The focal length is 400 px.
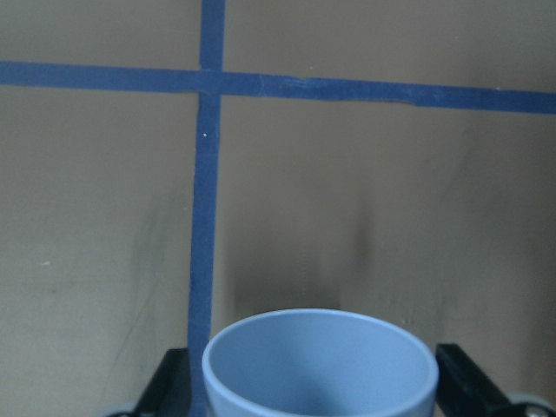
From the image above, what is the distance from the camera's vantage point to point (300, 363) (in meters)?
0.172

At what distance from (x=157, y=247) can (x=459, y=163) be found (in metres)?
0.139

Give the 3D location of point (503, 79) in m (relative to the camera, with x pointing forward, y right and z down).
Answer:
(0.183, 0.102, -0.059)

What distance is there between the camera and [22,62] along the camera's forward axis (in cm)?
16.8

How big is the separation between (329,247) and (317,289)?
2.0 centimetres

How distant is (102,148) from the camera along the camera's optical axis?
0.172 m

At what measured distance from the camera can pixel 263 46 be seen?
0.574 feet

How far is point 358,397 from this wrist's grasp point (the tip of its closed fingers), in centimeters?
3.1

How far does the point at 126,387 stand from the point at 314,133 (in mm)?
138

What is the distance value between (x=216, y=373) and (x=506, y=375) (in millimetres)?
133

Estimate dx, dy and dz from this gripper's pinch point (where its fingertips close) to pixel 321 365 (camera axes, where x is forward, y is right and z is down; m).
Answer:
(0.012, 0.006, 0.009)

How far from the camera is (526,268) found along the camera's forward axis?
0.609 feet

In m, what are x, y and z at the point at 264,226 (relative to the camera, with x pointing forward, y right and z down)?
(0.177, -0.006, 0.007)

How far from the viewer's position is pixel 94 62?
170 mm

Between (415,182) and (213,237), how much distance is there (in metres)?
0.093

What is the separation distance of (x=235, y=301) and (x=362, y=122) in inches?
3.80

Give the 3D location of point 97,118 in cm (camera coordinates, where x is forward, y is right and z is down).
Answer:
(17.1, -7.7, -3.9)

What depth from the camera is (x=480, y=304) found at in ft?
0.606

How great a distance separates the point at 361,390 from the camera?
0.555ft

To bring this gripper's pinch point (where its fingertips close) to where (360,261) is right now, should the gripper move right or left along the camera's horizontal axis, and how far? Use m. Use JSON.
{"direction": "right", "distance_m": 0.024}

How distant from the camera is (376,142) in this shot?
0.179 metres

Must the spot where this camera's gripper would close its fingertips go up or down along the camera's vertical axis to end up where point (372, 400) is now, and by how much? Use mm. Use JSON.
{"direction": "down", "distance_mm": 21}
